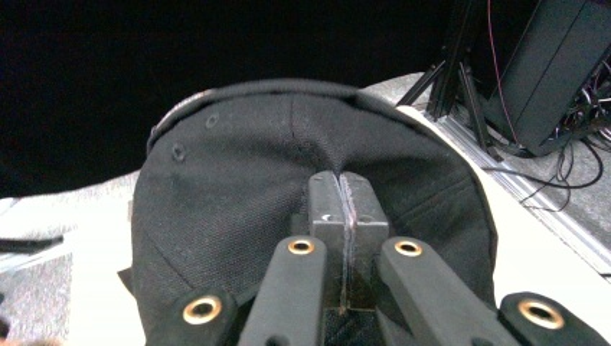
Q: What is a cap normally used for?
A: A cap is normally worn on the head, often to shade the eyes from the sun.
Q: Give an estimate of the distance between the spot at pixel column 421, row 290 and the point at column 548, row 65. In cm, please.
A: Approx. 135.3 centimeters.
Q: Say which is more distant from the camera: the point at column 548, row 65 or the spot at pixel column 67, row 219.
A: The spot at pixel column 67, row 219.
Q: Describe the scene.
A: A dark gripper with brass-coloured round fittings reaches over a black fabric item that looks like a cap, lying on a white surface. Behind it are speckled grey flooring and a very dark backdrop. On the right are black stand legs, a dark boxy object and tangled cables.
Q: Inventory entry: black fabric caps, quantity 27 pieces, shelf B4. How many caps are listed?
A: The entry lists 27 pieces.
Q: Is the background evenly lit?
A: No, the top of the background is almost completely black while the lower surfaces are bright.
